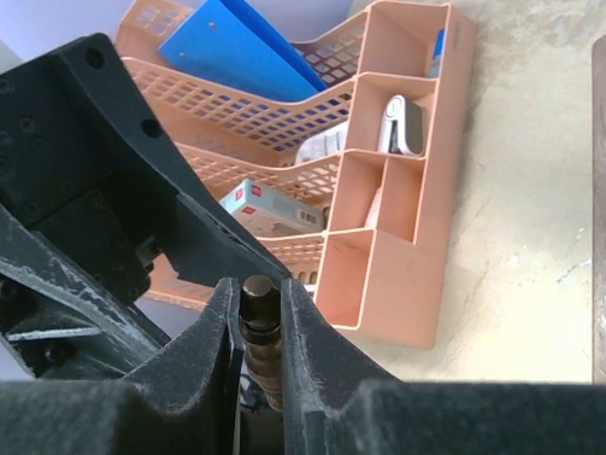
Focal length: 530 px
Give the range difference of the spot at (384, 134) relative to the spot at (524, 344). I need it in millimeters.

~120 millimetres.

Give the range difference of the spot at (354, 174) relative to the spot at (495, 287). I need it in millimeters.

~68 millimetres.

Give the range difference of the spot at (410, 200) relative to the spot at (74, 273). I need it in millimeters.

~341 millimetres.

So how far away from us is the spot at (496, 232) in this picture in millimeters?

~441 millimetres.

